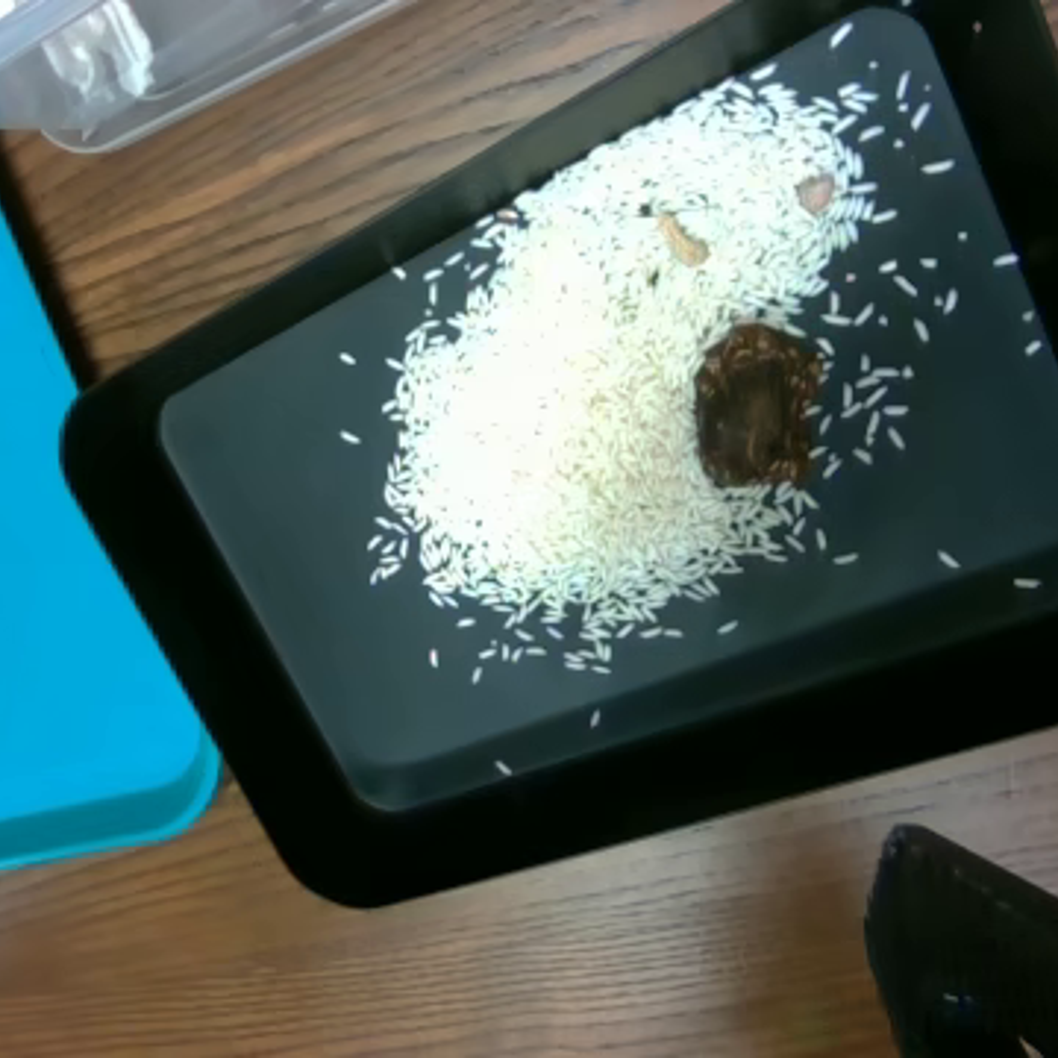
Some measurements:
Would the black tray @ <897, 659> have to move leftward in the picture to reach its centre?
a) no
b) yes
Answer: b) yes
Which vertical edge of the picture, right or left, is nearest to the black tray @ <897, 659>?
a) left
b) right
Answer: b) right
